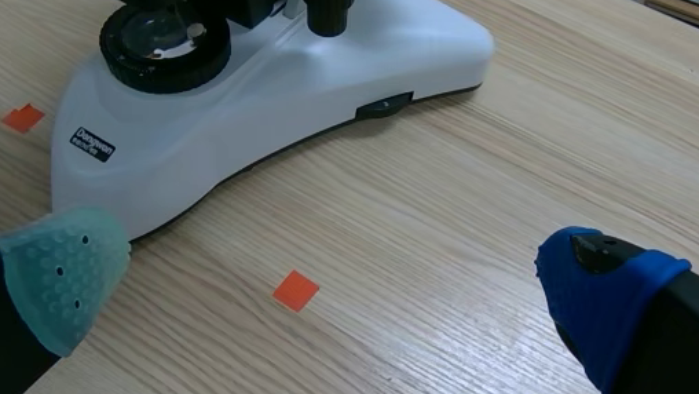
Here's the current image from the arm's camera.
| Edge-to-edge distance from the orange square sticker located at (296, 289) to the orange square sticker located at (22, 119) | 19.6cm |
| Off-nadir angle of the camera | 34° |
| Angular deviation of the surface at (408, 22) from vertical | 80° |
